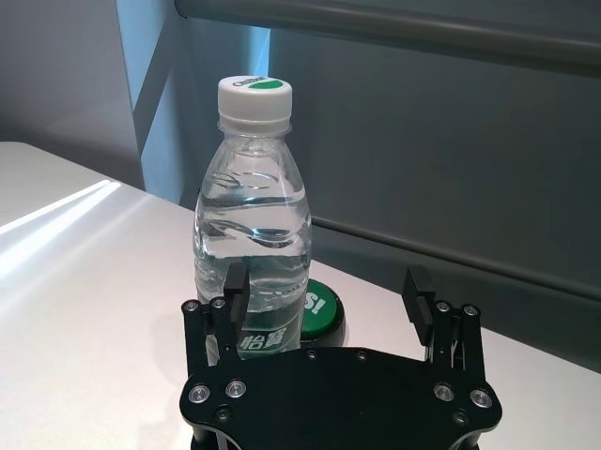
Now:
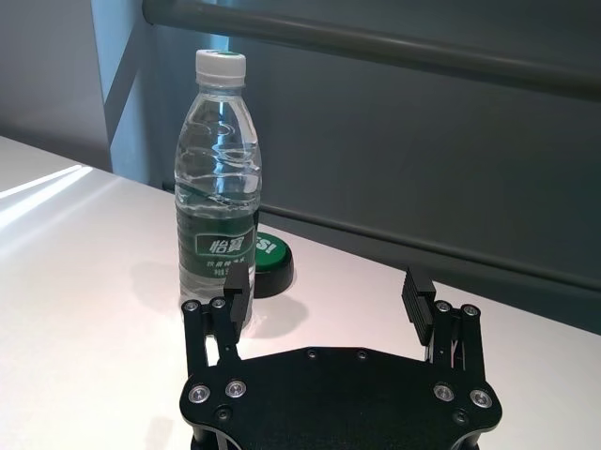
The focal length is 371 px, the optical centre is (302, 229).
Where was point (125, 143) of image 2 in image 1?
[157, 152]
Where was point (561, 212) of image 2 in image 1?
out of view
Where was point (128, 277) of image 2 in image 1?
[147, 334]
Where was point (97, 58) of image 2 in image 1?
[123, 60]
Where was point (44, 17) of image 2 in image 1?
[67, 16]
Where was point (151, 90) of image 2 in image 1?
[185, 91]
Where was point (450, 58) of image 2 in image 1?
[544, 47]
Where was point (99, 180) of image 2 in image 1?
[126, 199]
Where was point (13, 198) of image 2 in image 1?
[33, 224]
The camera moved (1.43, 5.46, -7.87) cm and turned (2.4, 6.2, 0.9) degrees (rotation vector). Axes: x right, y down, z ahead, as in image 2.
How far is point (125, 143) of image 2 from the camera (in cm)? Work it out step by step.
Match in image 1: (157, 152)
Lens distortion: small
With the camera's turn undone = (157, 152) rotated by (-2.4, -6.2, -0.9) degrees = (109, 167)
Disparity in y = 167 - 143 = 24 px
Pixels from centre = 167 - 229 = -62 px
Depth = (focal length × move down - pixels from centre × move ahead) / disparity = (371 × 5.46 - (-62) × (-7.87)) / 24 = (2025.66 - 487.94) / 24 = 1537.72 / 24 = 64.1 cm
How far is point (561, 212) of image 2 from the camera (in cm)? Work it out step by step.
Match in image 1: out of view, so can't triangulate
Estimated depth ≈ 67.1 cm
